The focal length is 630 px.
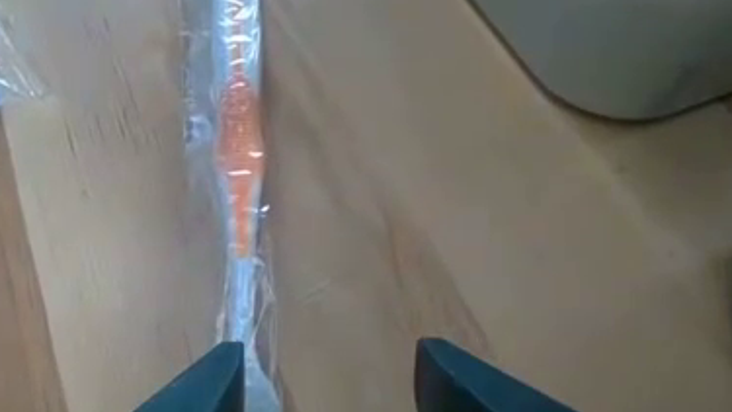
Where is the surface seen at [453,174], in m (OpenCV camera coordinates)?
(0.021, -0.007, 0.161)

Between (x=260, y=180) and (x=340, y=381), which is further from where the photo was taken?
(x=260, y=180)

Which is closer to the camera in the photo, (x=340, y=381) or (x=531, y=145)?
(x=340, y=381)

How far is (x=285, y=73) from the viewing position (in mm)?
176

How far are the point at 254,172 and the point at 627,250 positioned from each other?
8.9 centimetres

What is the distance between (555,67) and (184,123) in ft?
0.314

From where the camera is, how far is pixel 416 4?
0.194 m

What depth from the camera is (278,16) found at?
0.615ft

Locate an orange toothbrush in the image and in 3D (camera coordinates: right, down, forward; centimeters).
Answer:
[237, 135], at (-3.3, -1.8, 16.1)

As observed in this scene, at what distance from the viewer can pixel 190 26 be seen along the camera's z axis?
7.19 inches

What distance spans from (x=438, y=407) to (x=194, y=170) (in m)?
0.090

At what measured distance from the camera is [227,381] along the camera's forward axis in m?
0.083

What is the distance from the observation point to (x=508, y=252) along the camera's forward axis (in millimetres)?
151

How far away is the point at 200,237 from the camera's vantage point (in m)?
0.145

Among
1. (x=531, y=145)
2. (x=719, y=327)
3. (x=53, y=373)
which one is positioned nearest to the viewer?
(x=53, y=373)

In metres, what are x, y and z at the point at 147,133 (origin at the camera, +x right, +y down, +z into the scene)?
(-0.057, -0.019, 0.160)

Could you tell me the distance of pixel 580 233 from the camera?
155 mm

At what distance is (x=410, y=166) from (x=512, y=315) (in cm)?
4.4
